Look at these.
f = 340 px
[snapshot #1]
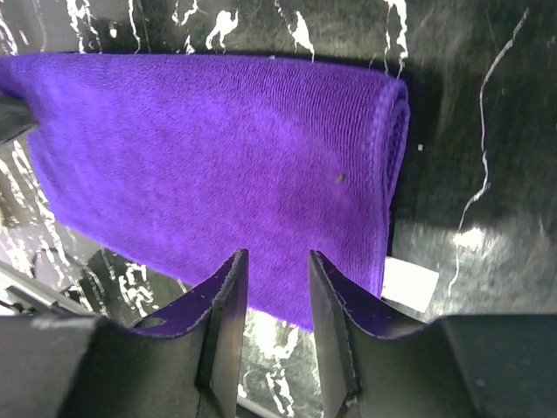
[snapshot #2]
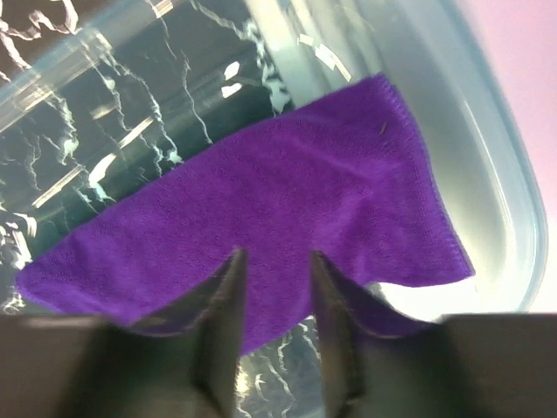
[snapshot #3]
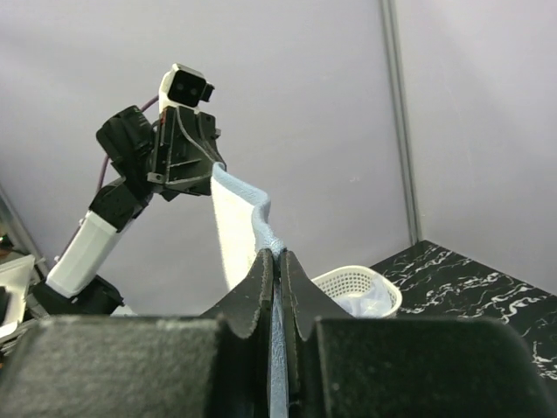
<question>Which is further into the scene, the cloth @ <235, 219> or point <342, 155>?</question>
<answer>Point <342, 155>.</answer>
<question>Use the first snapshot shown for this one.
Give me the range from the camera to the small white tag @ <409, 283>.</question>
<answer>167 mm.</answer>
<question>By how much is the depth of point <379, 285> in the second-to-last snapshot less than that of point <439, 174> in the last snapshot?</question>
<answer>712 mm.</answer>
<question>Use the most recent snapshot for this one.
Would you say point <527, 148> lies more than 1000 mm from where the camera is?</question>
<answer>No.</answer>
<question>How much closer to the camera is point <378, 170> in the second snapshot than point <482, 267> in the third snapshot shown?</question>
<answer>723 mm.</answer>
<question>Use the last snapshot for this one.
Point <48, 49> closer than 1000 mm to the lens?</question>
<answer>Yes.</answer>
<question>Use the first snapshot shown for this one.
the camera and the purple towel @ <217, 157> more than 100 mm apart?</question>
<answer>Yes.</answer>
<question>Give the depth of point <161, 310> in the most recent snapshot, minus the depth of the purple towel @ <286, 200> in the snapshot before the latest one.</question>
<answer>695 mm.</answer>
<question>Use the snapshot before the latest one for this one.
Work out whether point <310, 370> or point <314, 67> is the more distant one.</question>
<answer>Point <310, 370>.</answer>
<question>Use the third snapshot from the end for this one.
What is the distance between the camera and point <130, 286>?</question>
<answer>326 mm.</answer>
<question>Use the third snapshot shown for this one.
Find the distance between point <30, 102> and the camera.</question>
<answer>705 mm.</answer>
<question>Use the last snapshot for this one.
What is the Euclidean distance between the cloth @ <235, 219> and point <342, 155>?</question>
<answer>858 mm.</answer>
